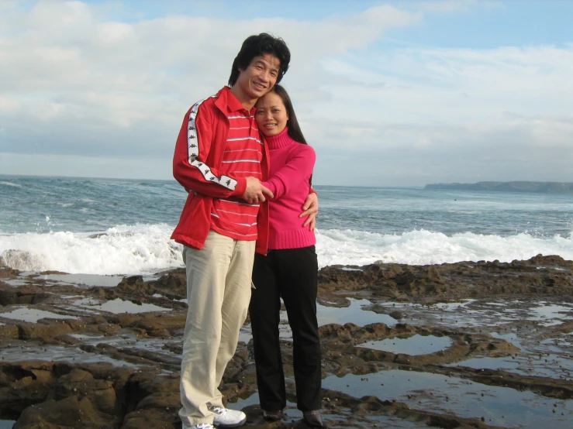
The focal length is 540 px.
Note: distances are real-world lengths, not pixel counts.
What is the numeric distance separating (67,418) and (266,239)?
1652 millimetres

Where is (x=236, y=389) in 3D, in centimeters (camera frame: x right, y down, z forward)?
(-35, 124, 383)

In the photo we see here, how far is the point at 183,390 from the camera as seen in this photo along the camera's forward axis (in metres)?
2.94

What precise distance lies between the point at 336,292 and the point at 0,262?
19.8ft

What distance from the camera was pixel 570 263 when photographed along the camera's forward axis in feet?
36.4

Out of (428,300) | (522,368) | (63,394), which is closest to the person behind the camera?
(63,394)

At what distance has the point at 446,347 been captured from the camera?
16.7ft

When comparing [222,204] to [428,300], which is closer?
[222,204]

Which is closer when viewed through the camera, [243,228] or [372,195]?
[243,228]

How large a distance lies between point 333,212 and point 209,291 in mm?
23424

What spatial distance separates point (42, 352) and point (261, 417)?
88.5 inches

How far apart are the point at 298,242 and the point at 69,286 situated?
222 inches

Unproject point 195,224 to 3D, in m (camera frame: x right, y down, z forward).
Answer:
(-0.48, 0.05, 2.88)

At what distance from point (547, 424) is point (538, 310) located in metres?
4.09

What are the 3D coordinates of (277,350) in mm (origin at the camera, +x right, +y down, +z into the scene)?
(-52, 836, 3342)

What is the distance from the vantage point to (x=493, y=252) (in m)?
13.8

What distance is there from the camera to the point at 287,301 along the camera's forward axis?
10.7ft

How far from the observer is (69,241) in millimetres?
10984

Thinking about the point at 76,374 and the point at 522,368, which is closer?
the point at 76,374

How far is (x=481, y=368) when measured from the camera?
14.6ft

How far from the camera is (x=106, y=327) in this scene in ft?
17.7

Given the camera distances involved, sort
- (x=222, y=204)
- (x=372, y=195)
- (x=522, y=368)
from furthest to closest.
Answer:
(x=372, y=195) > (x=522, y=368) > (x=222, y=204)

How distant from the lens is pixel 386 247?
1365 centimetres
